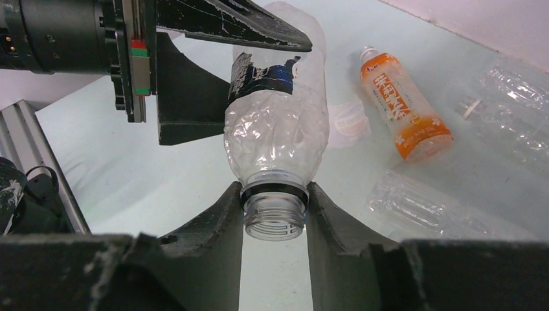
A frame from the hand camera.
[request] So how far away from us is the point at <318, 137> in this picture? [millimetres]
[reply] about 131 millimetres
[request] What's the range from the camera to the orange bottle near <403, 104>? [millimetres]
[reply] about 379 millimetres
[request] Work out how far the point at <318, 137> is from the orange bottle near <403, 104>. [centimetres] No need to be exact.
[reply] about 30 centimetres
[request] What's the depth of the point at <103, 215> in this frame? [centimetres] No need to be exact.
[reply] about 38 centimetres
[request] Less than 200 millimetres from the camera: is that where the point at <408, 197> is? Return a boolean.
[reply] false
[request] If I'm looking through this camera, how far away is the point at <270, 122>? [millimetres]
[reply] about 124 millimetres
